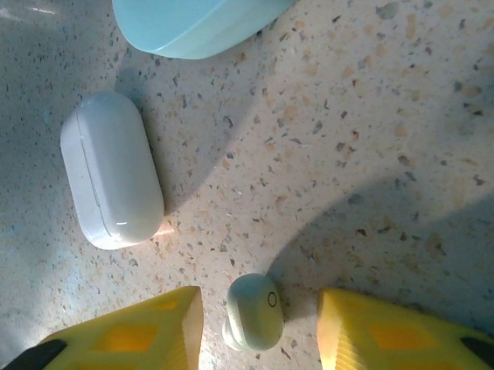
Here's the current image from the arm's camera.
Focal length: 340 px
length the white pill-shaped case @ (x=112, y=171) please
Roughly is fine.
approx. 2 inches

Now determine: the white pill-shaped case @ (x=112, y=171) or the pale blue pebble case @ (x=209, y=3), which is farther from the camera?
the white pill-shaped case

